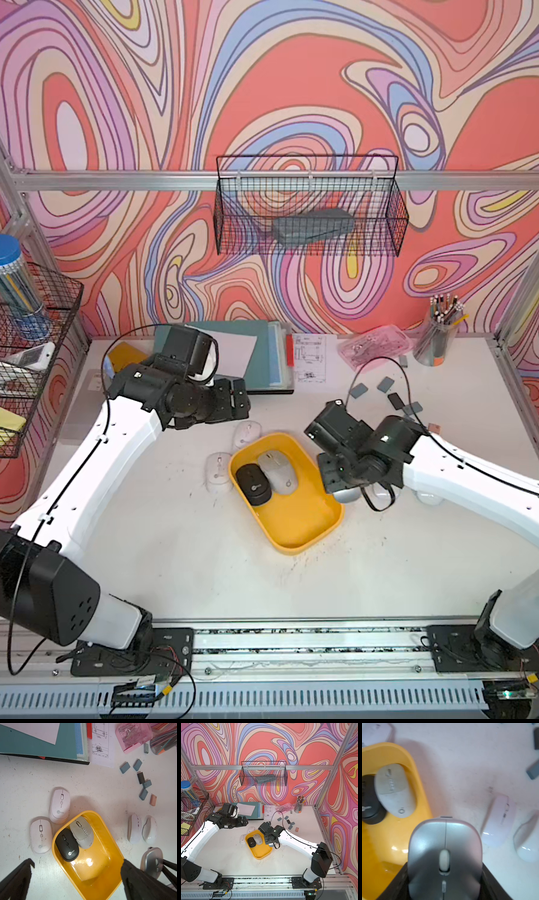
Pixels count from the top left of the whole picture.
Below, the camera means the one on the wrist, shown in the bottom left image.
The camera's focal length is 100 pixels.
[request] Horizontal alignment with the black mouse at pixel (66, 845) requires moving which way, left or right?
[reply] Looks like left.
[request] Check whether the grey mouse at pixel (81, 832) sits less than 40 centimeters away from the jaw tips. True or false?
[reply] True
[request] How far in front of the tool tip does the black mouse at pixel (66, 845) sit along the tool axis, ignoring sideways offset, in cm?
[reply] Looks like 15.7 centimeters.
